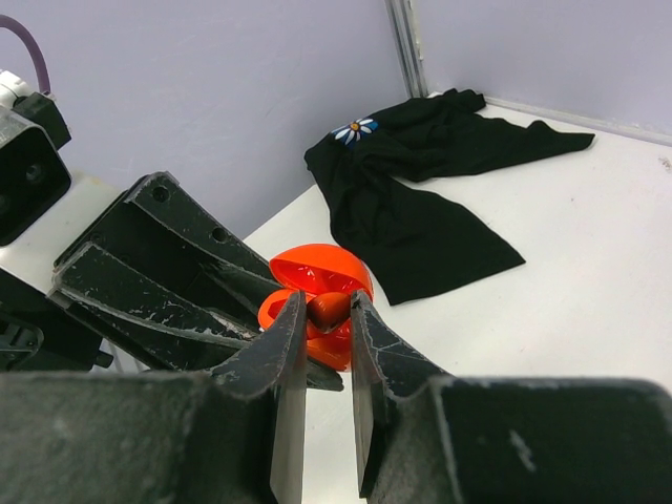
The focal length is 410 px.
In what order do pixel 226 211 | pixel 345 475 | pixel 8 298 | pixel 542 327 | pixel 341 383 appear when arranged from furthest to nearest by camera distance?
1. pixel 226 211
2. pixel 542 327
3. pixel 345 475
4. pixel 8 298
5. pixel 341 383

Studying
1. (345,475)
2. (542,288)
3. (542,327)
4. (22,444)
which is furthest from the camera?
(542,288)

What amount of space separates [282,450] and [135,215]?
0.510 ft

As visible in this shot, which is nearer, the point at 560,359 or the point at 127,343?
the point at 127,343

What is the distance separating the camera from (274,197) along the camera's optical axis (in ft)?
2.644

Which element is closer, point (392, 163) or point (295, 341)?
point (295, 341)

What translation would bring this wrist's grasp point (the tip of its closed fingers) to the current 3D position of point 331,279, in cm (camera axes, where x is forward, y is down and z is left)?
(0.8, -0.7, 0.0)

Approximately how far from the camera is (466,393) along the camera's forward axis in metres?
0.034

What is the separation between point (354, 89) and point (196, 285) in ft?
2.260

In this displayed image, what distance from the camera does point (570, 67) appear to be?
0.600 meters

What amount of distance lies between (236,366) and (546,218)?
55.6 centimetres

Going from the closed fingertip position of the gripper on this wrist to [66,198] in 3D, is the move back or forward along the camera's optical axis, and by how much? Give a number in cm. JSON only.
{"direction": "forward", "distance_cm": 3.4}

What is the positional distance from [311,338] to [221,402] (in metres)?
0.114

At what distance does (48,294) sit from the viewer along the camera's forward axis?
166mm

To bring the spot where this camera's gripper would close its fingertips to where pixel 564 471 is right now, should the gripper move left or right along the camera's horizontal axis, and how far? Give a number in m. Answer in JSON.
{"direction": "right", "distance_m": 0.019}

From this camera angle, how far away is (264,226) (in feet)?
2.448

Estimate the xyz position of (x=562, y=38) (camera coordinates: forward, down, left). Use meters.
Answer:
(0.580, -0.308, -0.324)

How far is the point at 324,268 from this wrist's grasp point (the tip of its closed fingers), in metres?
0.013

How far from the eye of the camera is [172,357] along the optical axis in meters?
0.189

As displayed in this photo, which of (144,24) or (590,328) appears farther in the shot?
(144,24)

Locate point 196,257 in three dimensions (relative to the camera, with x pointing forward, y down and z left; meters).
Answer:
(0.196, 0.002, 0.067)

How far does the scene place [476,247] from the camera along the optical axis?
21.41 inches

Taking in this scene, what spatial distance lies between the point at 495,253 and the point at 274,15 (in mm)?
503

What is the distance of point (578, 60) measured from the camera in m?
0.583

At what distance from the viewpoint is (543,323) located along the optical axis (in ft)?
1.487

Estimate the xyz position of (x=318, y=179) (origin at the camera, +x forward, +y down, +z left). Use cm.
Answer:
(70.5, -12.8, 2.9)

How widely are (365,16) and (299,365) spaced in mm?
792
